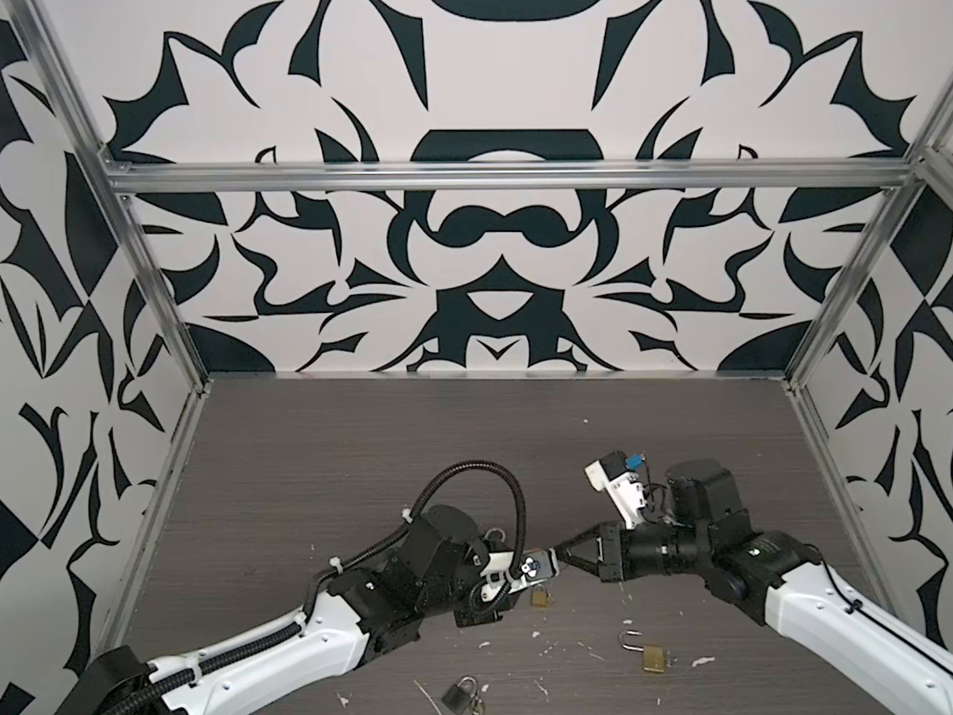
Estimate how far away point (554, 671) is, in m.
0.882
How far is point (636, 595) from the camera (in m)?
0.954
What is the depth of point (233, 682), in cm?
47.4
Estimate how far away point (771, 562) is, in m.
0.590
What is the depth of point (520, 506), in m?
0.639
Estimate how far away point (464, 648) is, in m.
0.901
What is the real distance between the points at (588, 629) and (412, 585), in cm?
39.5
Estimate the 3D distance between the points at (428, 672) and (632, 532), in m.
0.363
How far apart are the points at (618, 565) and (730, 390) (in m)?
0.710
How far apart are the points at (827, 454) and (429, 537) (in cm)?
92.5
